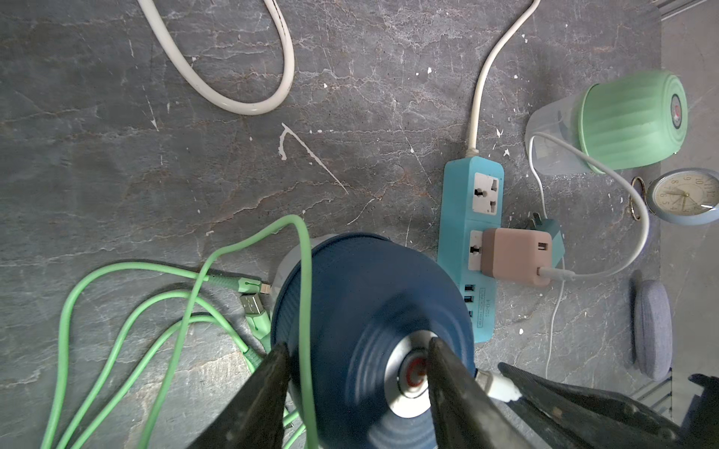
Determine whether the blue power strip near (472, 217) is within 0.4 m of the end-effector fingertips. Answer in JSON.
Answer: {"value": true}
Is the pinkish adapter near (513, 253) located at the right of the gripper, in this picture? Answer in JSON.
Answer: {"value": true}
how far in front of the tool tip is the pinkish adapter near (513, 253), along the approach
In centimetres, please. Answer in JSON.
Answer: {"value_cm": 10.4}
